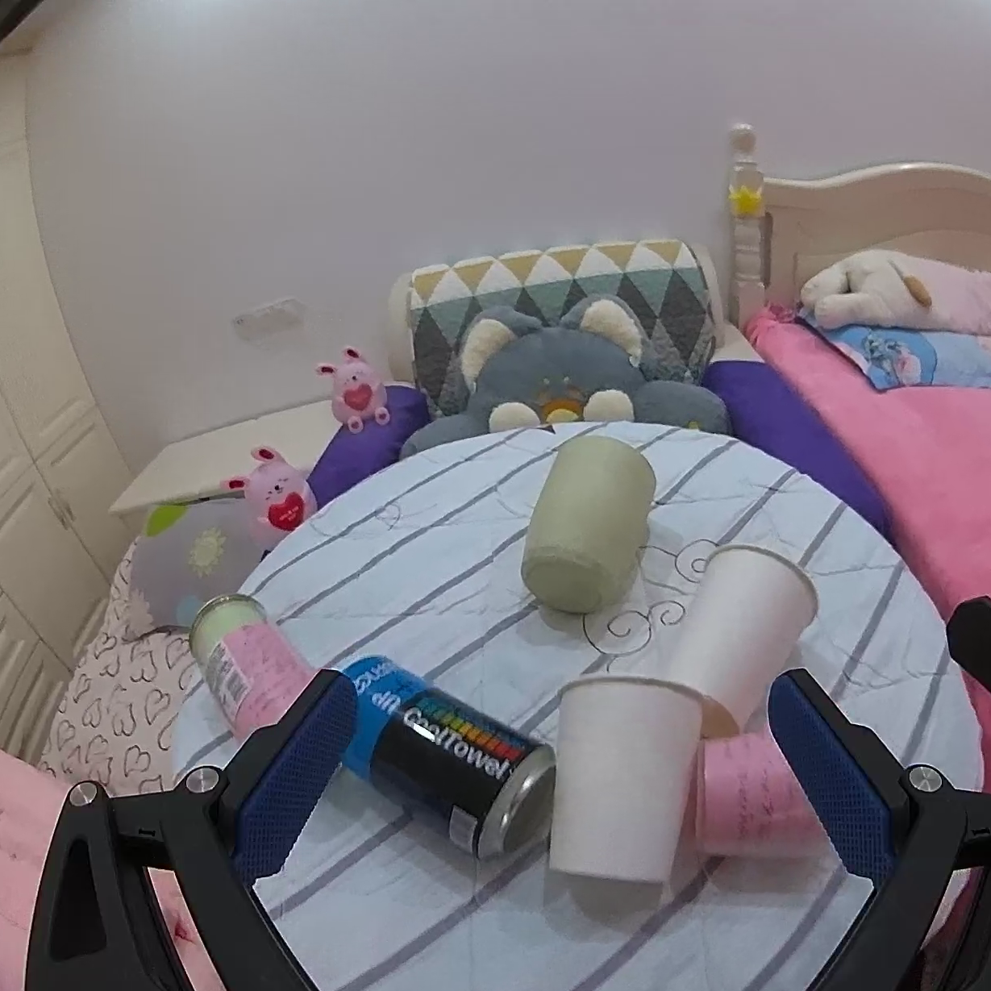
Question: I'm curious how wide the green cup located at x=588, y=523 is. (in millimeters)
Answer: 77 millimeters

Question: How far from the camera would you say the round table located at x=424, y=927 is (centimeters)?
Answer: 17.5 centimeters

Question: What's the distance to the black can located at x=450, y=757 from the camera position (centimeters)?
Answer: 19.1 centimeters

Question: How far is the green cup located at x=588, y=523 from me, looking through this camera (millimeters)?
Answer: 299 millimeters

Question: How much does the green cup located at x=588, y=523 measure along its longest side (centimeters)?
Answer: 12.2 centimeters

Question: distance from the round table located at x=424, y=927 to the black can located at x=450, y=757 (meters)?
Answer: 0.097 meters

